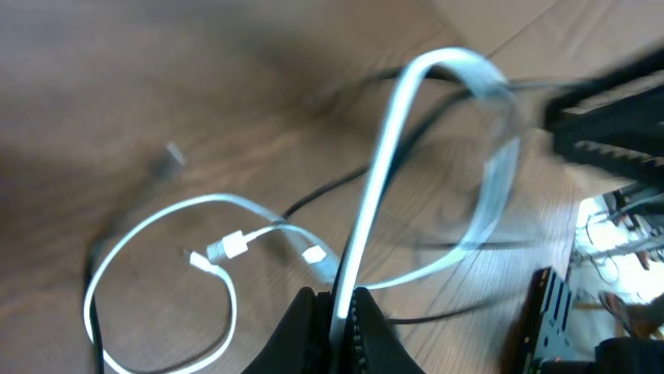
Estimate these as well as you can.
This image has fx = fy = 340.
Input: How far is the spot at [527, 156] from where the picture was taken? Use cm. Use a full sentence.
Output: The spot at [527, 156] is at a depth of 71.1 centimetres.
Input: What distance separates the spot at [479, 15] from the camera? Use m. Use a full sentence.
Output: The spot at [479, 15] sits 0.745 metres from the camera.
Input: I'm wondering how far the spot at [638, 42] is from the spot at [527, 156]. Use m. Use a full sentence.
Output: The spot at [527, 156] and the spot at [638, 42] are 0.270 metres apart.
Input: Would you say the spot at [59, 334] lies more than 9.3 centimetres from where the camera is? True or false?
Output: True
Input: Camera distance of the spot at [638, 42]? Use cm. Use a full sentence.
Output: The estimated depth of the spot at [638, 42] from the camera is 61.8 centimetres.
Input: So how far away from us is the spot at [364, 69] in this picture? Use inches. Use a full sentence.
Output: The spot at [364, 69] has a depth from the camera of 20.6 inches.
